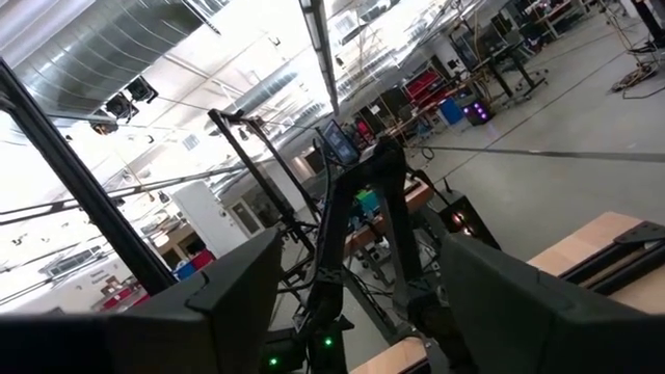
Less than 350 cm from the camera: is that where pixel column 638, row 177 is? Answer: yes
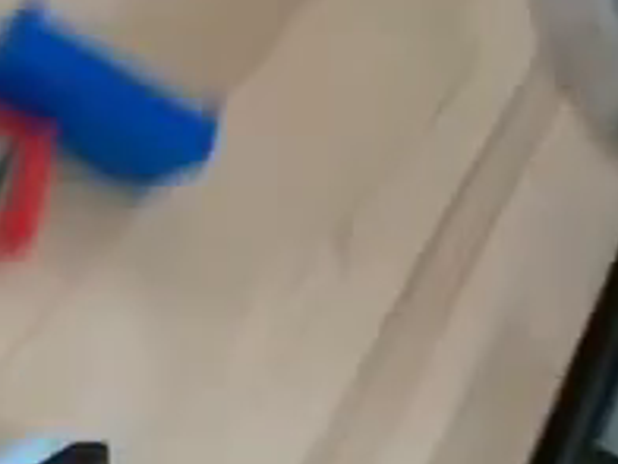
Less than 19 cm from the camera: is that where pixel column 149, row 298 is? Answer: no
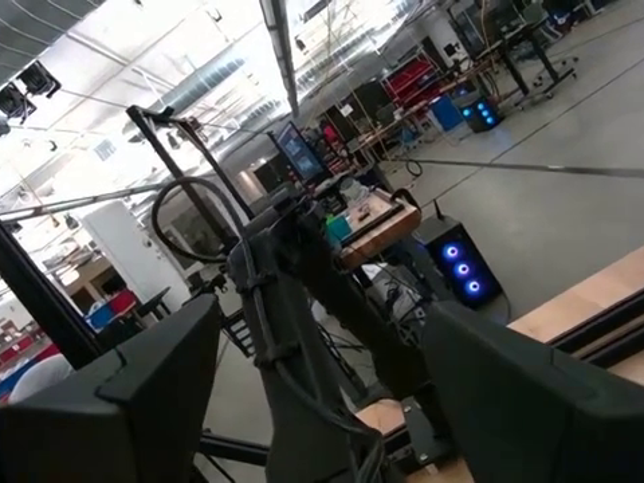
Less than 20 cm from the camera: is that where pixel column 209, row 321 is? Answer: yes
